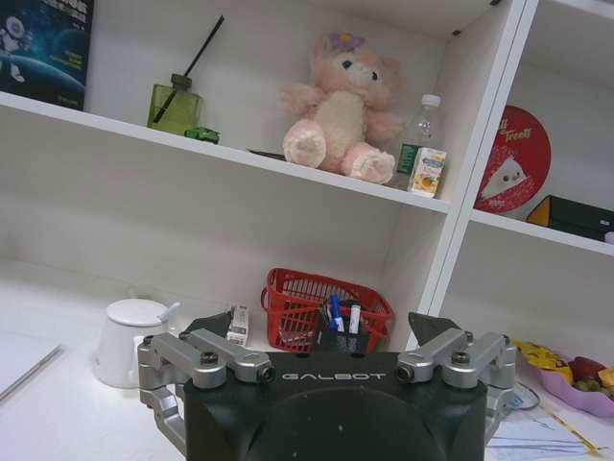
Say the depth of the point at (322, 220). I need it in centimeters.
83.9 centimeters.
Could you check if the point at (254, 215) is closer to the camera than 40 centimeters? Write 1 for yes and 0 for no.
0
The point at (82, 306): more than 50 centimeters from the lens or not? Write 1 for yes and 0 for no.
1
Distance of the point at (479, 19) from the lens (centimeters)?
65.4 centimeters.
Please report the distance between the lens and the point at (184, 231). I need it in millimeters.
829 millimeters.
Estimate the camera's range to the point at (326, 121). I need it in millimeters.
682 millimeters.
